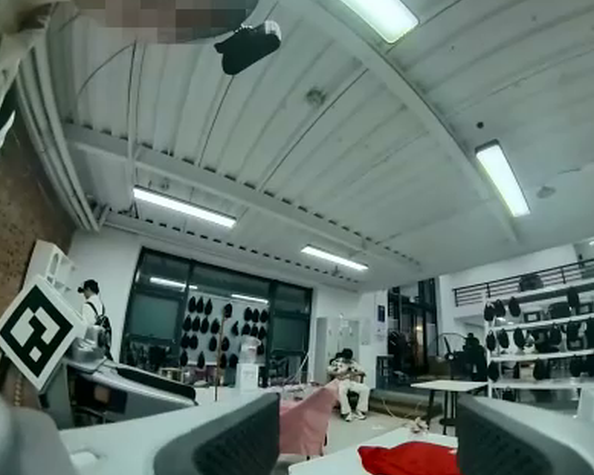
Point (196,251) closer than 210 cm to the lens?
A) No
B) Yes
A
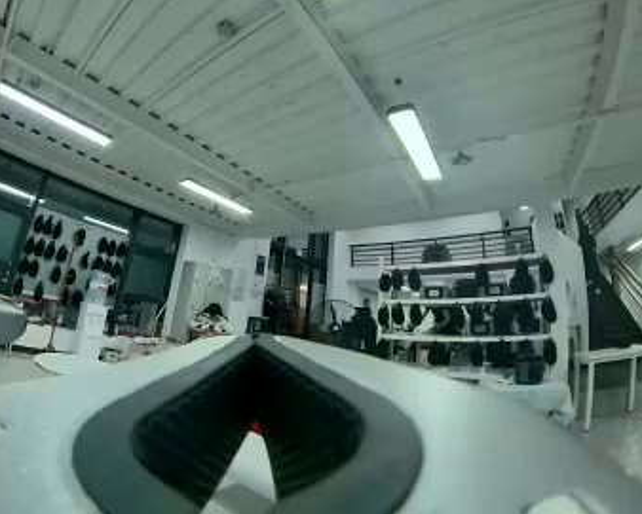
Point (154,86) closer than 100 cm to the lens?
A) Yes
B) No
B
